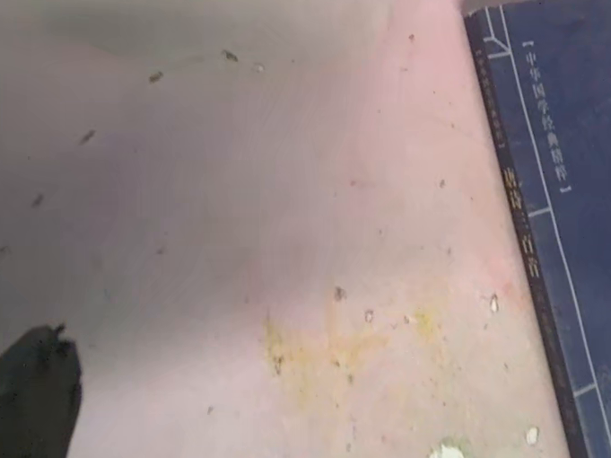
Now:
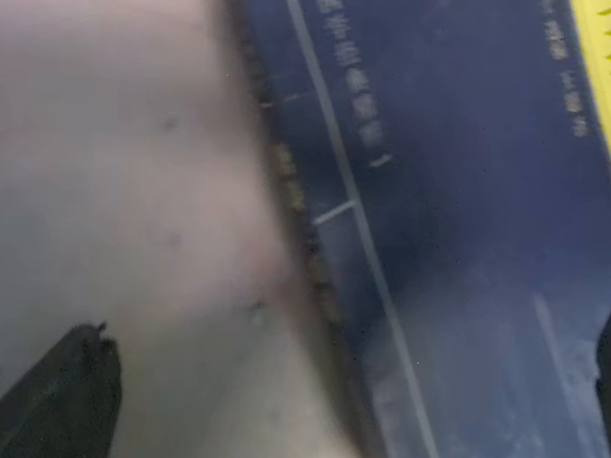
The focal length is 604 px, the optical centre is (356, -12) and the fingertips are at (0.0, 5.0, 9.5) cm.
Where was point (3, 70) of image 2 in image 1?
[364, 148]
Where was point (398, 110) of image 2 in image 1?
[575, 161]
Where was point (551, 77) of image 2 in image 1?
out of view
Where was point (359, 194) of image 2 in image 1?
[552, 204]
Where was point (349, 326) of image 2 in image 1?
[545, 282]
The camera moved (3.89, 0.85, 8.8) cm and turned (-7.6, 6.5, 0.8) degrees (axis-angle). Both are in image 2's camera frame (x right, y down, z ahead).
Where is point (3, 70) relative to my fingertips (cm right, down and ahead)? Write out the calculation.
Same point in image 1: (364, 148)
Lens distortion: small
Without the rotation = (364, 148) rotated by (7.6, -6.5, -0.8) degrees = (297, 66)
Parallax in x = 297 - 3 = 294 px
Pixels from centre = 297 - 356 = -59 px
Depth = (focal length * move right - pixels from centre * move ahead) / parallax = (604 * 3.89 - (-59) * 8.8) / 294 = (2349.56 - (-519.2)) / 294 = 2868.76 / 294 = 9.8 cm
Right of the camera = (x - centre x) * depth / focal length = (3 - 356) * 9.8 / 604 = -5.7 cm
Down from the camera = (y - centre y) * depth / focal length = (70 - (-12)) * 9.8 / 604 = 1.3 cm
Offset = (right, down, depth) - fingertips = (-5.7, 1.3, 9.8) - (0.0, 5.0, 9.5) = (-5.7, -3.7, 0.3) cm
Is that point where the fingertips would close? no
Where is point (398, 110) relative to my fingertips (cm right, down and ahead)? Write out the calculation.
Same point in image 1: (575, 161)
Lens distortion: small
Without the rotation = (575, 161) rotated by (7.6, -6.5, -0.8) degrees = (497, 70)
Parallax in x = 497 - 398 = 99 px
Pixels from centre = 497 - 356 = 141 px
Depth = (focal length * move right - pixels from centre * move ahead) / parallax = (604 * 3.89 - 141 * 8.8) / 99 = (2349.56 - 1240.8) / 99 = 1108.76 / 99 = 11.2 cm
Right of the camera: about 0.8 cm
Down from the camera: about 2.1 cm
Offset = (right, down, depth) - fingertips = (0.8, 2.1, 11.2) - (0.0, 5.0, 9.5) = (0.8, -2.9, 1.7) cm
Is that point where the fingertips would close? no
